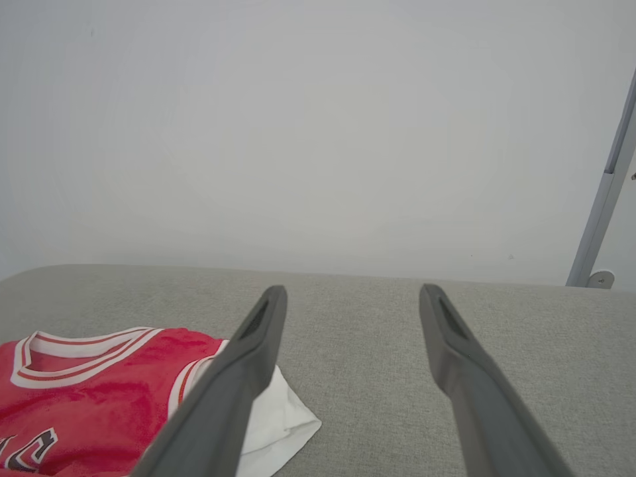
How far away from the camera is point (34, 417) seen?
0.280 meters

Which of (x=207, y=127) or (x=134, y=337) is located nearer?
(x=134, y=337)

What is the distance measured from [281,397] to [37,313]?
1.309 ft

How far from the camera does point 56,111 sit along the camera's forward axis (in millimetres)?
606

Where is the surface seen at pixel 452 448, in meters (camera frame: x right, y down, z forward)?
(0.100, 0.157, 0.237)

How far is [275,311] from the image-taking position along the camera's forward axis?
0.319ft

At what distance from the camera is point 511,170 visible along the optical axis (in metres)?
0.487

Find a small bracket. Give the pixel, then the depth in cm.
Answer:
[599,279], 59.2 cm

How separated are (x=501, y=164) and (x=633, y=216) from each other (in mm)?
288

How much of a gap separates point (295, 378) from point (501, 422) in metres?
0.270

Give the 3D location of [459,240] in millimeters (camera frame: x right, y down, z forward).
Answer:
(246, 4, 556)

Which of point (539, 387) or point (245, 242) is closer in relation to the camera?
point (539, 387)

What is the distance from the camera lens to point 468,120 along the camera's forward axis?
0.471m

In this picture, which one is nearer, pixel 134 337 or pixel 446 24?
pixel 134 337

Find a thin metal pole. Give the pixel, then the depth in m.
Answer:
[625, 145], 0.480 m

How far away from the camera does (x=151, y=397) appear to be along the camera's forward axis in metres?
0.277

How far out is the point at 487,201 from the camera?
1.695 ft

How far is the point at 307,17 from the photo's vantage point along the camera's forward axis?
458mm

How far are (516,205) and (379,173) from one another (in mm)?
227
